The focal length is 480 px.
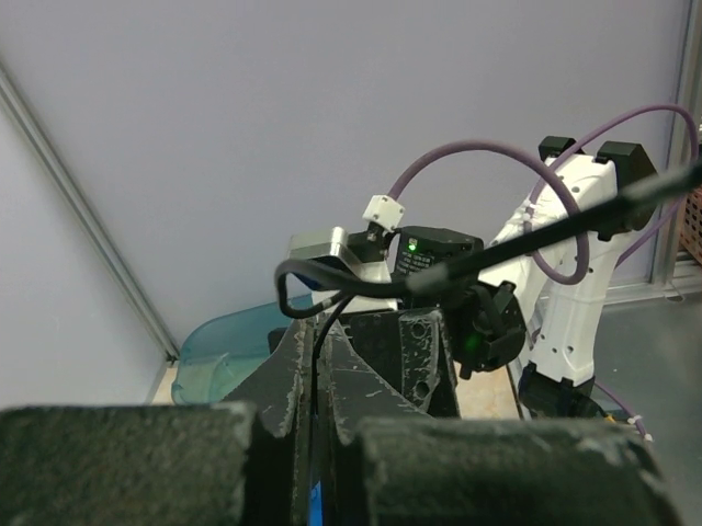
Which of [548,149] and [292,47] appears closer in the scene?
[548,149]

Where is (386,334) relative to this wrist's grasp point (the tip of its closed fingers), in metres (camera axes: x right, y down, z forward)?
(0.031, 0.023, 0.130)

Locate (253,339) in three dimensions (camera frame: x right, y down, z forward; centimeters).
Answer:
(-20.6, 16.1, 99.0)

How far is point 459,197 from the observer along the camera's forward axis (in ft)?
2.774

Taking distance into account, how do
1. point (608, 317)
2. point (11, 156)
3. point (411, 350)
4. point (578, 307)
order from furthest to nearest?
point (608, 317)
point (11, 156)
point (578, 307)
point (411, 350)

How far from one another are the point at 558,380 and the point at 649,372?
0.268 metres

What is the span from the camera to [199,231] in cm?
90.9

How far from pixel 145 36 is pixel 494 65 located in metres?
0.534

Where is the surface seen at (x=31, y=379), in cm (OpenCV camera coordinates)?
(-51.7, 18.9, 72.3)

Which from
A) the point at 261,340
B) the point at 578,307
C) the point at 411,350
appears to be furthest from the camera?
the point at 578,307

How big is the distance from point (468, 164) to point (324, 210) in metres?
0.264

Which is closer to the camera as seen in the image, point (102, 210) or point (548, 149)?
point (548, 149)

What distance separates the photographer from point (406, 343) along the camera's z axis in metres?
0.274

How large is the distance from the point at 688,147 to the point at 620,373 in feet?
1.195

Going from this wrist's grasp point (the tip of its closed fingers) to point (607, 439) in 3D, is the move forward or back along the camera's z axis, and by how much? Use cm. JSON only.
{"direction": "back", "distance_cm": 11.5}

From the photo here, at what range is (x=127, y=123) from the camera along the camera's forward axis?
2.586 ft

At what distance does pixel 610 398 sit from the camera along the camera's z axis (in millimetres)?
737

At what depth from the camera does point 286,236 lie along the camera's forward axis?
90.7 centimetres

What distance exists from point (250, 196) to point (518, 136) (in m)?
0.467

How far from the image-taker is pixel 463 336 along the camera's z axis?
1.309 ft

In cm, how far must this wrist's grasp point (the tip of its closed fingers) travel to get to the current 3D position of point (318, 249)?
15.1

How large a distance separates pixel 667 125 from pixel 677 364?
36.9 cm

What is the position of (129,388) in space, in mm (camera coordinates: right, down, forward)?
(-461, 262, 952)

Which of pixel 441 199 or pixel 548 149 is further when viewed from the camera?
pixel 441 199

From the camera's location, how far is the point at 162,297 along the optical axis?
1012mm

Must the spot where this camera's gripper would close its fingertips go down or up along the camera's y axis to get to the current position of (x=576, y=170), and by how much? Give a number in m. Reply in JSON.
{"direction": "up", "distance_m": 0.111}

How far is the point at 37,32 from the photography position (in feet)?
2.328
